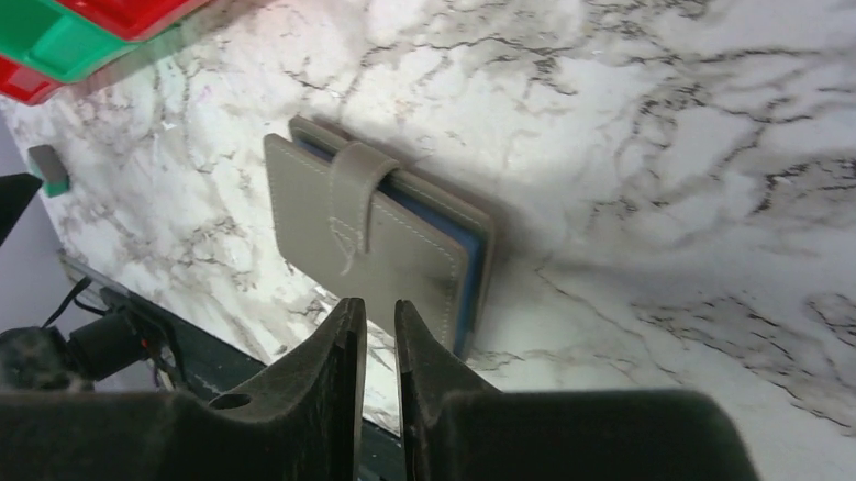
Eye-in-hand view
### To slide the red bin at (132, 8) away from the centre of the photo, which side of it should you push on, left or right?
right

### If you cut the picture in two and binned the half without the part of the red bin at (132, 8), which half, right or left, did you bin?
right

